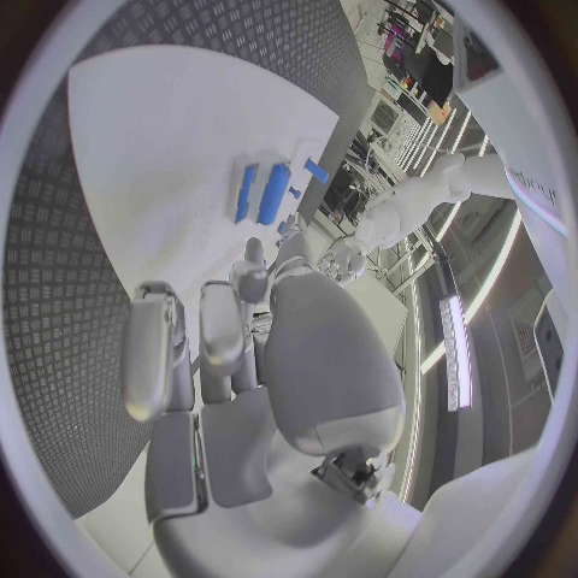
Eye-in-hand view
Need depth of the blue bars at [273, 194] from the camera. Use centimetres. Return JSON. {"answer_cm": 16.6}
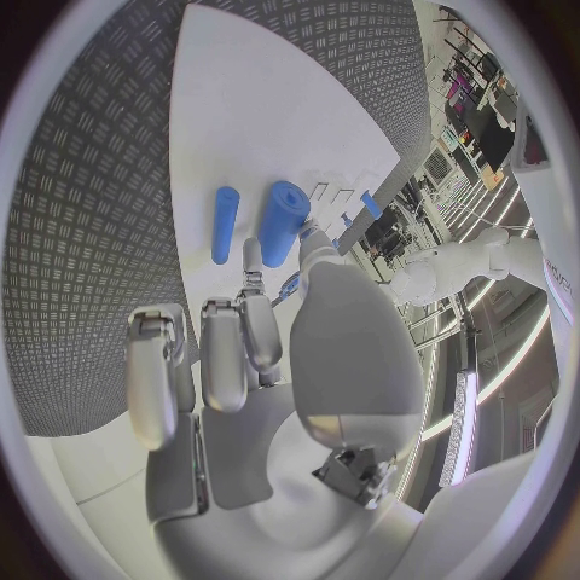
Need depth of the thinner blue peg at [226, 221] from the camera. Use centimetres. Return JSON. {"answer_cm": 9.4}
